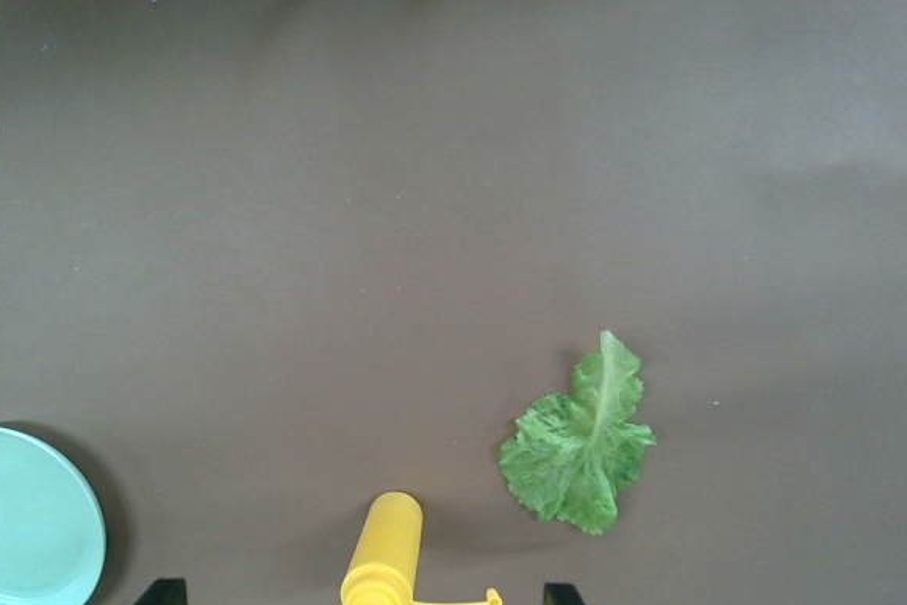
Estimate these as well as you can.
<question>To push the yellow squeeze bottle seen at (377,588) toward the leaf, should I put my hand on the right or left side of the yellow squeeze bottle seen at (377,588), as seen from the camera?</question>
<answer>Left.</answer>
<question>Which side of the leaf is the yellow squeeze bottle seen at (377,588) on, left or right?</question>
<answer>Left.</answer>
